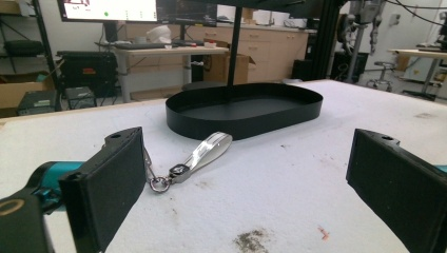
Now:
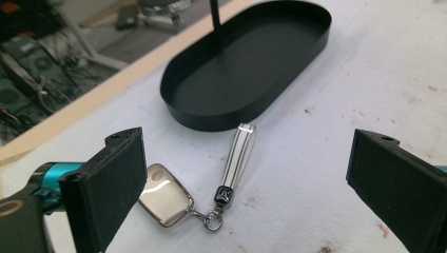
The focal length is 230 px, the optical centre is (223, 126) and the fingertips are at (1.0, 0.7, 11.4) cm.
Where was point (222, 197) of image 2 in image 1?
[176, 170]
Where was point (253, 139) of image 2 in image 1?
[226, 148]
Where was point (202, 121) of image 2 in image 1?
[189, 124]
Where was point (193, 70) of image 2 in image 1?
[200, 107]
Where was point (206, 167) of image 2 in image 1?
[176, 156]
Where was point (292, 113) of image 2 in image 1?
[269, 144]
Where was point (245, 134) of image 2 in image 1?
[219, 135]
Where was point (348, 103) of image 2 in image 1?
[322, 150]
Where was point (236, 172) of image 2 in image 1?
[199, 159]
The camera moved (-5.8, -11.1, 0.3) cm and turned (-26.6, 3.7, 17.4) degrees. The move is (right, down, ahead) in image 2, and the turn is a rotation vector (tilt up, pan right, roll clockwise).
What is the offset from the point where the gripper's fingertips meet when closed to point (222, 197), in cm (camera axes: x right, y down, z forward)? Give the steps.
In image 1: (176, 170)
Lens distortion: small
Corrected for the turn = (176, 170) rotated by (26.6, -3.7, -17.4) degrees = (159, 78)
Parallax in y = 78 − 197 = -119 px
Pixels from centre = 78 − 126 = -48 px
Depth = (focal length × move down − pixels from centre × move ahead) ÷ parallax = (230 × (-11.1) − (-48) × 0.3) ÷ (-119) = (-2553 − (-14.4)) ÷ (-119) = -2538.6 ÷ (-119) = 21.3 cm
Right of the camera = (x − centre x) × depth ÷ focal length = (222 − 223) × 21.3 ÷ 230 = -0.1 cm
Down from the camera = (y − centre y) × depth ÷ focal length = (197 − 126) × 21.3 ÷ 230 = 6.6 cm
From the fingertips = (right, down, depth) − fingertips = (-0.1, 6.6, 21.3) − (1.0, 0.7, 11.4) = (-1.1, 5.9, 9.9) cm
Between the fingers? no
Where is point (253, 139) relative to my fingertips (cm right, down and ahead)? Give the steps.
In image 1: (226, 148)
Lens distortion: small
Corrected for the turn = (226, 148) rotated by (26.6, -3.7, -17.4) degrees = (201, 39)
Parallax in y = 39 − 139 = -100 px
Pixels from centre = 39 − 126 = -87 px
Depth = (focal length × move down − pixels from centre × move ahead) ÷ parallax = (230 × (-11.1) − (-87) × 0.3) ÷ (-100) = (-2553 − (-26.1)) ÷ (-100) = -2526.9 ÷ (-100) = 25.3 cm
Right of the camera = (x − centre x) × depth ÷ focal length = (253 − 223) × 25.3 ÷ 230 = 3.3 cm
Down from the camera = (y − centre y) × depth ÷ focal length = (139 − 126) × 25.3 ÷ 230 = 1.4 cm
From the fingertips = (right, down, depth) − fingertips = (3.3, 1.4, 25.3) − (1.0, 0.7, 11.4) = (2.3, 0.7, 13.9) cm
Between the fingers? no
